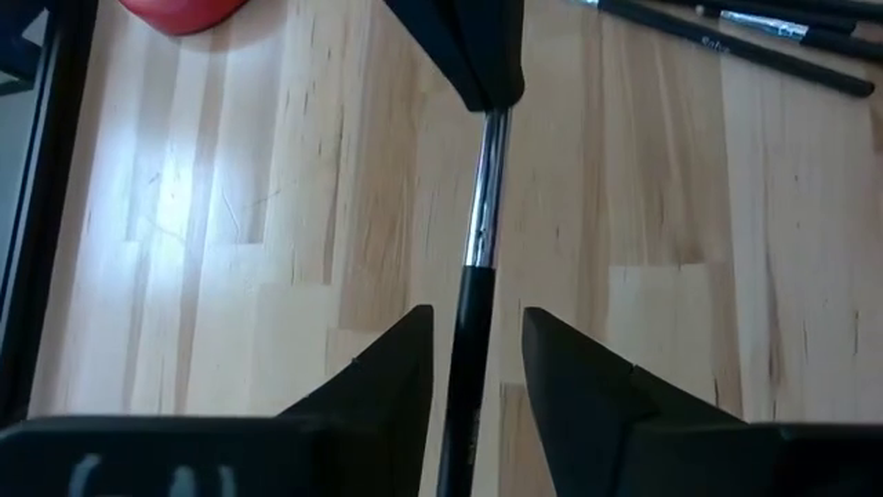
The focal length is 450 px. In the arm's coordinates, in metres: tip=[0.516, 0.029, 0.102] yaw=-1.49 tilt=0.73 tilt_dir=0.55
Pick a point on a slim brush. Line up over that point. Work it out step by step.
Slim brush: at (475, 262)
Spot straight below the gripper: (485, 330)
Offset right in the image ≈ 0.002 m
Offset up in the image ≈ 0.013 m
Image right, in the arm's axes = (cos(yaw), sin(yaw)) = (cos(-1.49), sin(-1.49)) = (0.081, -0.997)
Image up, in the arm's axes = (-sin(yaw), cos(yaw)) = (0.997, 0.081)
Move = offset right * image right + offset up * image up = 0.002 * (0.081, -0.997) + 0.013 * (0.997, 0.081) = (0.013, -0.001) m
Target = tip + move = (0.516, 0.029) + (0.013, -0.001) = (0.529, 0.028) m
Distance to move = sqrt(0.013^2 + (-0.001)^2) = 0.013 m
Lined up to begin with (within 0.02 m)? 0.013 < 0.02, so yes
